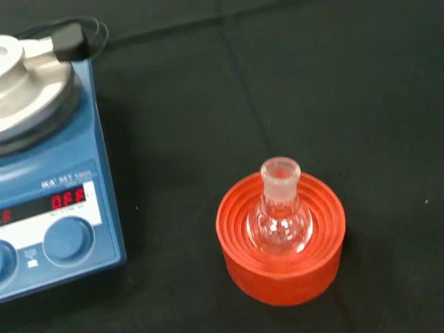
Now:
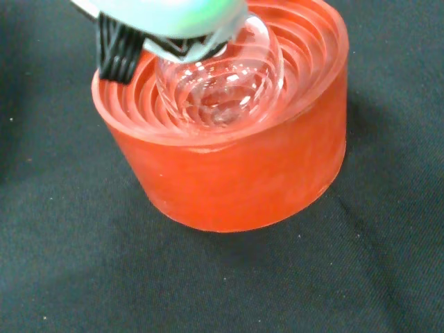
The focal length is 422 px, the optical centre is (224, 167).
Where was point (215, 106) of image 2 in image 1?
[276, 247]
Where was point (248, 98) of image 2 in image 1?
[294, 241]
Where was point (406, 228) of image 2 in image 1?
[365, 314]
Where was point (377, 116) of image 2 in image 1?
[358, 243]
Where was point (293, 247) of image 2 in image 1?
[310, 318]
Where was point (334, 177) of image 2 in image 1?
[333, 280]
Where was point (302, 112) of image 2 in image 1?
[322, 265]
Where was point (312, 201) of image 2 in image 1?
[321, 293]
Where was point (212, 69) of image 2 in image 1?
[278, 227]
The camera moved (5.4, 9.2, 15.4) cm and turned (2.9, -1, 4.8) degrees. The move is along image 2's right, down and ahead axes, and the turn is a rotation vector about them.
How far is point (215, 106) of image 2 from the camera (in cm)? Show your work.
Same point in image 1: (276, 247)
Lens distortion: small
Without the rotation = (276, 247) rotated by (-2.9, 1, -4.8) degrees = (292, 265)
Parallax in y = 265 − 106 = 159 px
Pixels from centre = 265 − 167 = 98 px
Depth = (focal length × move down − pixels from centre × move ahead) / parallax = (422 × 9.2 − 98 × 15.4) / 159 = (3882.4 − 1509.2) / 159 = 2373.2 / 159 = 14.9 cm
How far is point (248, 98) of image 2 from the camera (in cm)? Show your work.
Same point in image 1: (294, 241)
Lens distortion: small
Without the rotation = (294, 241) rotated by (-2.9, 1, -4.8) degrees = (309, 257)
Parallax in y = 257 − 98 = 159 px
Pixels from centre = 257 − 167 = 90 px
Depth = (focal length × move down − pixels from centre × move ahead) / parallax = (422 × 9.2 − 90 × 15.4) / 159 = (3882.4 − 1386) / 159 = 2496.4 / 159 = 15.7 cm
